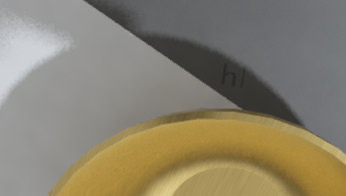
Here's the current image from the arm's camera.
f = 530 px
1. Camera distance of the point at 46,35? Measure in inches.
Roughly 10.2 inches.
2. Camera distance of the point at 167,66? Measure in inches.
Roughly 10.0 inches.
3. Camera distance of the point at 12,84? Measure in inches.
Roughly 10.6 inches.
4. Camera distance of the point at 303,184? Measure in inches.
Roughly 9.9 inches.
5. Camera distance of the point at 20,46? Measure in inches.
Roughly 10.3 inches.
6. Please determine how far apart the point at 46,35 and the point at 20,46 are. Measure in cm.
That's roughly 1.4 centimetres.
